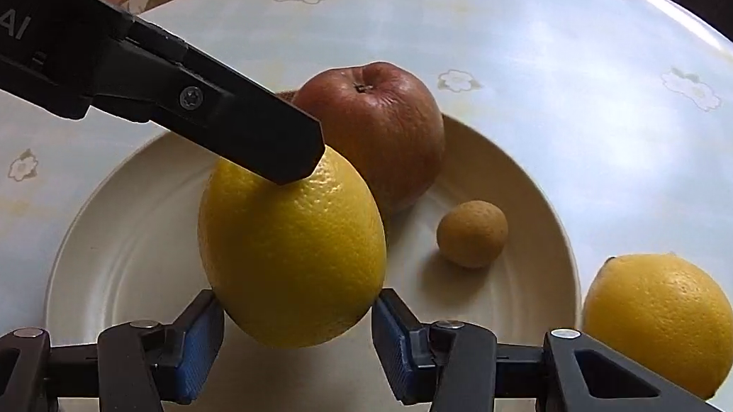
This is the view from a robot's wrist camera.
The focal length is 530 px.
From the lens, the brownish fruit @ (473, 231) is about 19.3 cm away.
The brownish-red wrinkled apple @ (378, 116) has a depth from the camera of 19.0 cm.
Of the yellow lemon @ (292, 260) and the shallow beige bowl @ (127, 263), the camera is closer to the yellow lemon.
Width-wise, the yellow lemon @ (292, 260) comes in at 4.7 cm.
